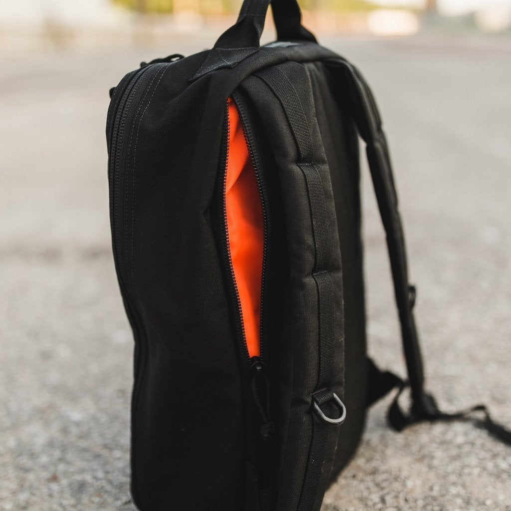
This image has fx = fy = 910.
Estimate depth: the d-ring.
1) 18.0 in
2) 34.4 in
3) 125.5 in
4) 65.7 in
2

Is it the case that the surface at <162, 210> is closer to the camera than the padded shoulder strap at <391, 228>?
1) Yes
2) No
1

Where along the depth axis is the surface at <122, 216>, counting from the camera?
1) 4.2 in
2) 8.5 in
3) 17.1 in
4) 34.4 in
4

